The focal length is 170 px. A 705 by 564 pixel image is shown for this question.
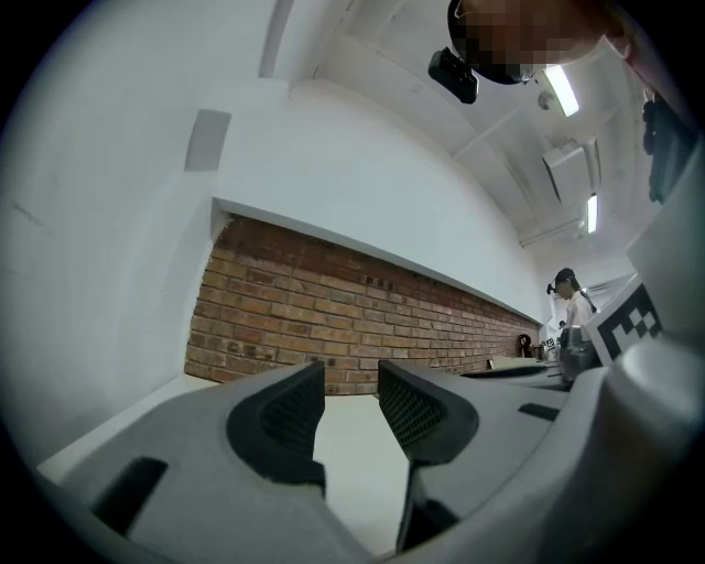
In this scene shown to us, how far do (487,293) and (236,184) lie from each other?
1.697m

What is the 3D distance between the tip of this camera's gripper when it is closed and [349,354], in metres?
0.658

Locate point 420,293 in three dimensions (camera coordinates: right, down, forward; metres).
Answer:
(0.424, 0.080, 0.974)

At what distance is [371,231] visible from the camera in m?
0.727

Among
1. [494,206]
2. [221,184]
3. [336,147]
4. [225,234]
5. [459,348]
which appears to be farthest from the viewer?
[494,206]

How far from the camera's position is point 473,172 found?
5.644ft

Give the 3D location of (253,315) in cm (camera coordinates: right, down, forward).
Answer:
(-37.6, 13.7, 58.7)

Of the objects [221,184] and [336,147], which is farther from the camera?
[336,147]

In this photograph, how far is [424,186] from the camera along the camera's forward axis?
1.035 m

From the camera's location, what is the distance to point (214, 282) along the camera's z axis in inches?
21.51

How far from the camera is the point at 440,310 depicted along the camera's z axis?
1019mm

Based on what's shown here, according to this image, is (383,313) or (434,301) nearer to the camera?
(383,313)

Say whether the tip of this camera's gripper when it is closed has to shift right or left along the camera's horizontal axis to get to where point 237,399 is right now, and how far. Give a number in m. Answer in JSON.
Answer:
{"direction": "left", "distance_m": 0.059}

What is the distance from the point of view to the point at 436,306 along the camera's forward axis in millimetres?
1012

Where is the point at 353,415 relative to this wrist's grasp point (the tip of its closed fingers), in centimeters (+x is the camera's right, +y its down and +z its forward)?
(-0.1, 41.3, 37.0)

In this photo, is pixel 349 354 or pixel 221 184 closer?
pixel 221 184

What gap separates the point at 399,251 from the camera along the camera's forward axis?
0.771 meters

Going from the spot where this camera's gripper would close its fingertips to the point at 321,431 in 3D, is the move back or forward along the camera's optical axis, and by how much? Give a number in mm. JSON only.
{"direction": "forward", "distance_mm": 256}

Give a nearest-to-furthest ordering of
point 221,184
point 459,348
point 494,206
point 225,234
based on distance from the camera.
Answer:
point 221,184
point 225,234
point 459,348
point 494,206

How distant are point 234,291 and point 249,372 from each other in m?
0.320

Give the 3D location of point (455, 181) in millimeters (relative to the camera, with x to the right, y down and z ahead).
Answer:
(1051, -1001, 1369)

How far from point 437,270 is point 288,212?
0.804 meters

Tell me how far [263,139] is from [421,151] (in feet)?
4.329

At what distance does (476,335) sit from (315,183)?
1566mm

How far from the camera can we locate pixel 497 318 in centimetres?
139.8

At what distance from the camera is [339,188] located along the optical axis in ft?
2.316

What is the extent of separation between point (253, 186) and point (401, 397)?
74.6cm
